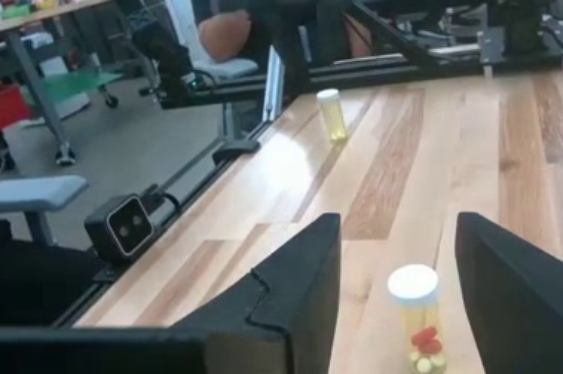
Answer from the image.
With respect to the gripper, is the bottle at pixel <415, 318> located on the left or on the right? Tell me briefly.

To center on the bottle at pixel <415, 318>, the arm must translate right.

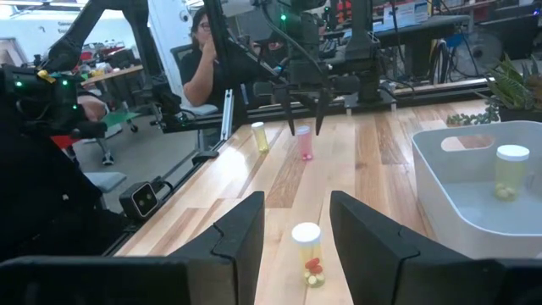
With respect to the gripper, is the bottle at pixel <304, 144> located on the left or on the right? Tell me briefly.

To center on the bottle at pixel <304, 144>, the arm must translate right.

